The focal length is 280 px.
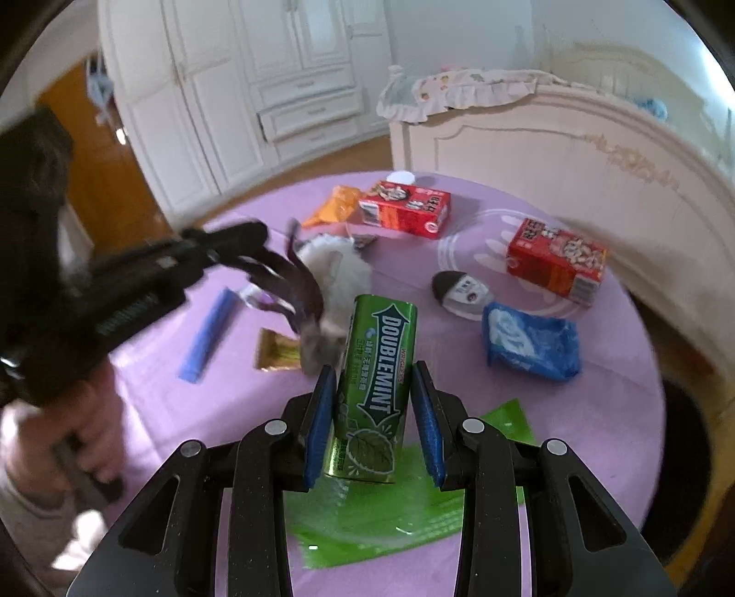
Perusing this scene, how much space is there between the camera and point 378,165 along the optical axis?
5.829 feet

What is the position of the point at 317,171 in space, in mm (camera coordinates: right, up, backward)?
(-368, 971, -1859)

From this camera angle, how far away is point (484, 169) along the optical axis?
923 mm

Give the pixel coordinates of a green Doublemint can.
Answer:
(378, 368)

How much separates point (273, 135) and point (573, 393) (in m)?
2.192

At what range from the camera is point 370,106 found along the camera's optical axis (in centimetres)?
203.5

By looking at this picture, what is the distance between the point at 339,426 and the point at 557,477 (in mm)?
81

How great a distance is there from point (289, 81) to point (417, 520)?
2311 millimetres

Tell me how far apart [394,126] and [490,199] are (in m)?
0.999

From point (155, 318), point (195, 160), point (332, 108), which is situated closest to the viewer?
point (155, 318)

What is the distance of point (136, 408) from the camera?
18.5 centimetres

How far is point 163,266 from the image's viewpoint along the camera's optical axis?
8.8 cm

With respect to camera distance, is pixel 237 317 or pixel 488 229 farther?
pixel 488 229

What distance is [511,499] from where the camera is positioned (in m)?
0.049

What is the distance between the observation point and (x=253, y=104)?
4.860 ft

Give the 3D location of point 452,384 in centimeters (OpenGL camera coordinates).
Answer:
(5.5, -5.1, -17.7)

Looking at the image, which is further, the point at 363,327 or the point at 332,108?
the point at 332,108

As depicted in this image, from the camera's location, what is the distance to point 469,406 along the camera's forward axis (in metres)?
0.165

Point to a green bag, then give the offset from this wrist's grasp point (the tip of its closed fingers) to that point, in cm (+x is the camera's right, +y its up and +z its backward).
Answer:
(390, 523), offset (1.1, -8.1, 0.8)
